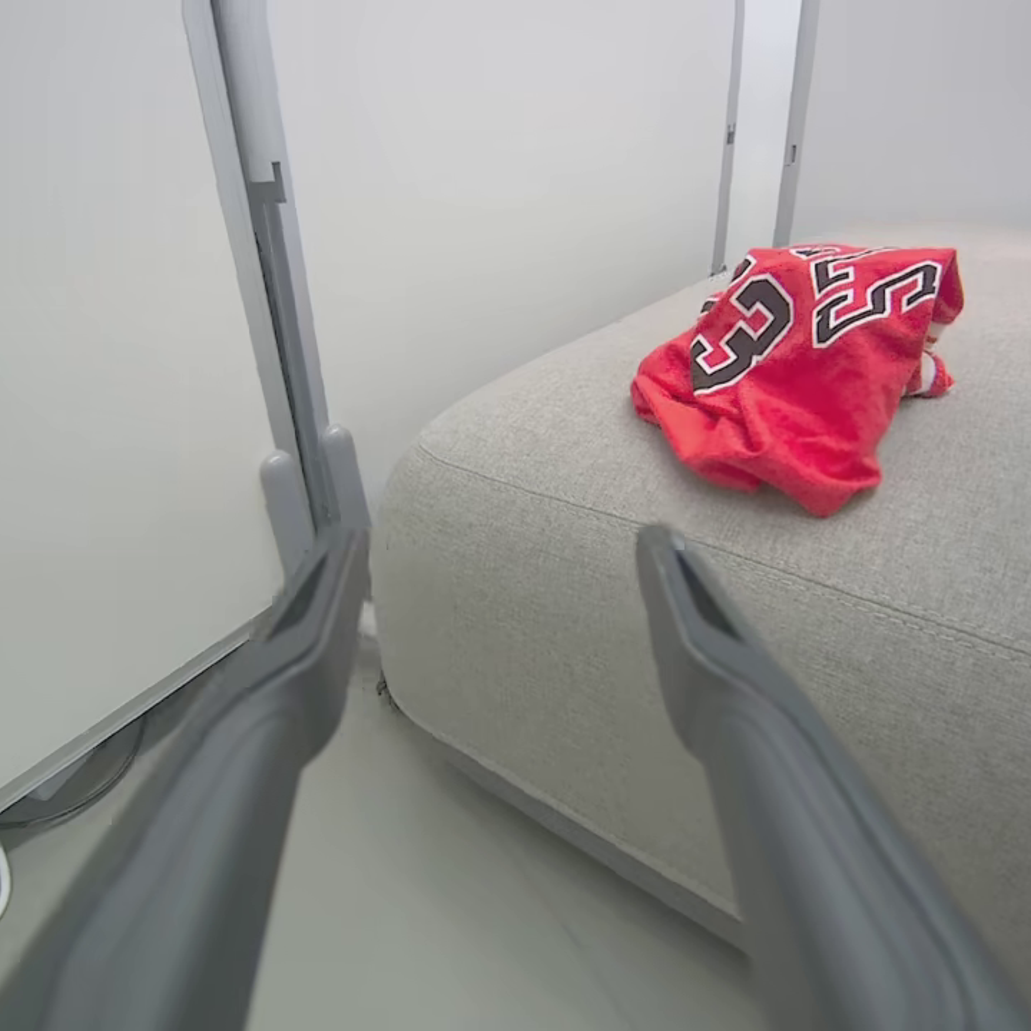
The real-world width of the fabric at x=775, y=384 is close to 15.8 cm.
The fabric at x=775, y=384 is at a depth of 37.4 cm.
